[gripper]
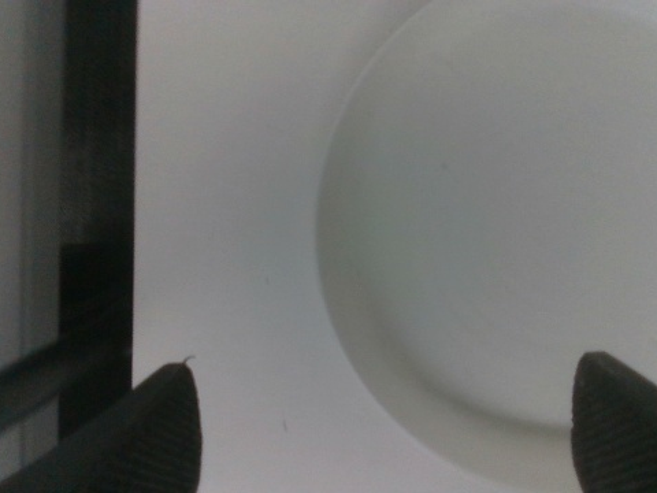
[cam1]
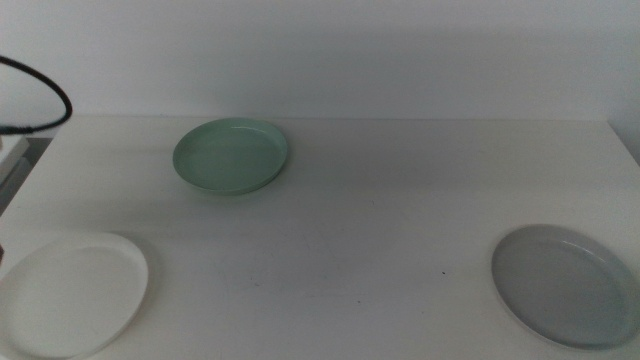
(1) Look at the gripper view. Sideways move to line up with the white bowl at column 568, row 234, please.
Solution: right by 0.070 meters
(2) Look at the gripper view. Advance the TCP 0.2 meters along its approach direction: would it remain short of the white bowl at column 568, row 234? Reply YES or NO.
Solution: NO
